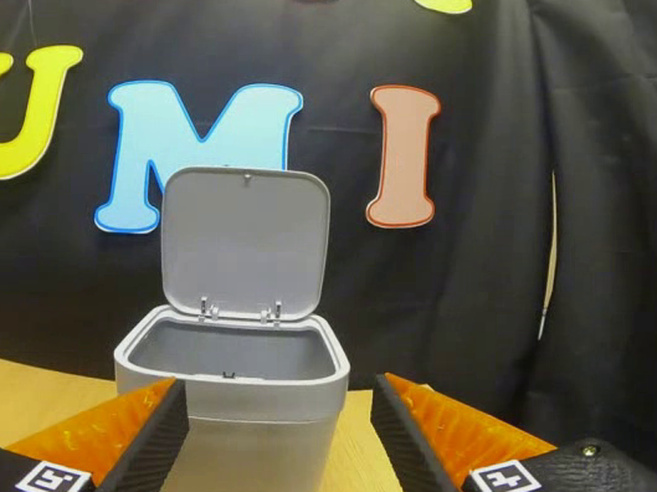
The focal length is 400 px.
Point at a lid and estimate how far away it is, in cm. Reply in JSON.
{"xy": [246, 216], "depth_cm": 43.4}
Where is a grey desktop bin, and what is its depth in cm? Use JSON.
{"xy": [235, 337], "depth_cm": 44.9}
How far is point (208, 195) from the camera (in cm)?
42.5
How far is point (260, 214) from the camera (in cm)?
43.4
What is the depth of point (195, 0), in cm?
65.6
